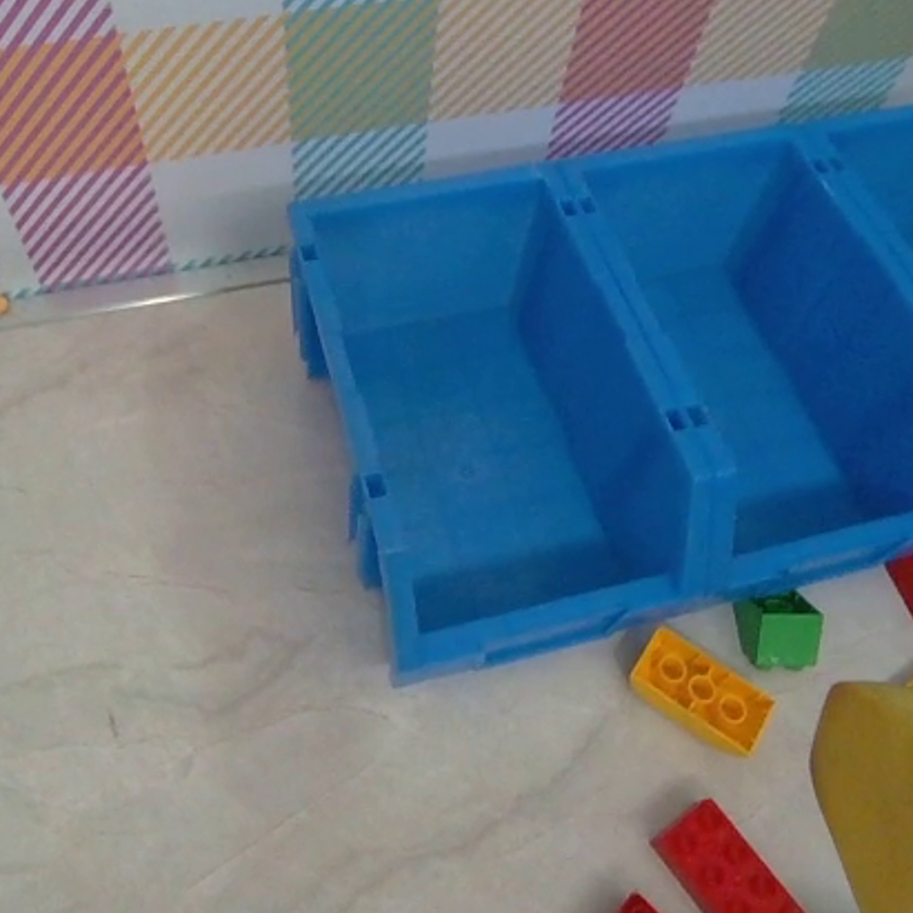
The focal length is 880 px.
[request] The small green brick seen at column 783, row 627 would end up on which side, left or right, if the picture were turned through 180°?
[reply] left
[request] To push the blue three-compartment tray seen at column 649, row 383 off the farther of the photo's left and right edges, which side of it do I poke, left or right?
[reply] right
